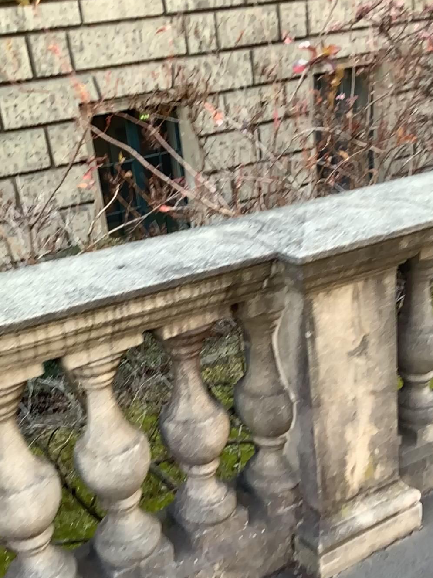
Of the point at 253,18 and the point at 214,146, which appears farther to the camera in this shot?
the point at 253,18

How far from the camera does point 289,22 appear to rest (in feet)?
10.8

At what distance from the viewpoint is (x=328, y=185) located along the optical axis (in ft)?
7.62

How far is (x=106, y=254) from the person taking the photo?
1729 mm

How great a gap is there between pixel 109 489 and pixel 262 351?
568 millimetres

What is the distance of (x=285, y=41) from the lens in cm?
313

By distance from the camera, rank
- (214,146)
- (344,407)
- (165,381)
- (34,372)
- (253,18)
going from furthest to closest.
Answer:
(253,18) → (214,146) → (165,381) → (344,407) → (34,372)

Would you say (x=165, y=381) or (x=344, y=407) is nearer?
(x=344, y=407)

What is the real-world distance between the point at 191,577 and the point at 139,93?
5.17ft

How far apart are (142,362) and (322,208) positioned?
973 mm

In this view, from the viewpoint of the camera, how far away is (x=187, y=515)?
6.36 ft

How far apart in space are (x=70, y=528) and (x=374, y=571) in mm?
940

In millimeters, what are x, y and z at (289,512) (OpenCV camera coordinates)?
(220, 675, 2069)

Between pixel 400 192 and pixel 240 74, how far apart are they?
1.21 metres

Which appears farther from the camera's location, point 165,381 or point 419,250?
point 165,381

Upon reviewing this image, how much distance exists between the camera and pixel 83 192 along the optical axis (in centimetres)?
226

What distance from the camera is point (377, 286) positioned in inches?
77.9

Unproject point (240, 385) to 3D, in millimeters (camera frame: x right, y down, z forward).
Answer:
(70, 283, 2029)

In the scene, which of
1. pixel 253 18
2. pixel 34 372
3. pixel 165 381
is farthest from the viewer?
pixel 253 18

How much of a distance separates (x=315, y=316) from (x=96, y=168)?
973mm

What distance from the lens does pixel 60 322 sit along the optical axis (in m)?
1.45

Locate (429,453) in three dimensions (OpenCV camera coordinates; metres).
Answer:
(0.74, 0.57, 2.40)

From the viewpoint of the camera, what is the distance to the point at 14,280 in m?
1.60
